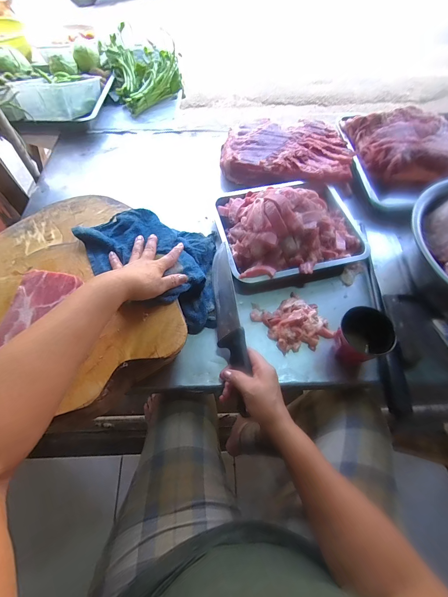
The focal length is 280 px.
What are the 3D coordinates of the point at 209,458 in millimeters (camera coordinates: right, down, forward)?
(-25, 266, 461)

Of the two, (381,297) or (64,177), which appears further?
(64,177)

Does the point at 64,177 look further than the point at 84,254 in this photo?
Yes

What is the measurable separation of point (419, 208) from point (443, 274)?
0.162 m

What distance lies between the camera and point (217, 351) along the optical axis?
19.68 inches

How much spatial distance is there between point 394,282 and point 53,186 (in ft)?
2.779

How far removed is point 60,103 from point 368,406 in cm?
101.6

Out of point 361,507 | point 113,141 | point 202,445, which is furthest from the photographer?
point 113,141

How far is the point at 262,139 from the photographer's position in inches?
28.57

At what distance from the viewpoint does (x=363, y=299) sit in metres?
0.566

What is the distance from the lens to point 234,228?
0.601 m

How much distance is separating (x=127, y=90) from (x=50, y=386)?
0.964m

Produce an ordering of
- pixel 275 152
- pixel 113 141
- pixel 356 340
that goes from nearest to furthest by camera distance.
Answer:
pixel 356 340 < pixel 275 152 < pixel 113 141

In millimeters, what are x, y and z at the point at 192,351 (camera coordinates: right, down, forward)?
(-58, 97, 505)

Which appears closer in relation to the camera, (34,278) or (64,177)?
(34,278)

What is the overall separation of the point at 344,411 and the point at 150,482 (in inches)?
13.30

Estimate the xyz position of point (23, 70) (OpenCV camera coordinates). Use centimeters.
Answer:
(-65.1, -74.1, 90.1)

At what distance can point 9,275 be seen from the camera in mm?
458

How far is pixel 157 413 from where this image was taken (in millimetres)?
499

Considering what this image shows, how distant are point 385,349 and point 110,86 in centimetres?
109.8

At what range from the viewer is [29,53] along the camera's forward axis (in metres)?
1.022

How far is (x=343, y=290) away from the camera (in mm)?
582

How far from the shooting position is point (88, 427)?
104.9cm
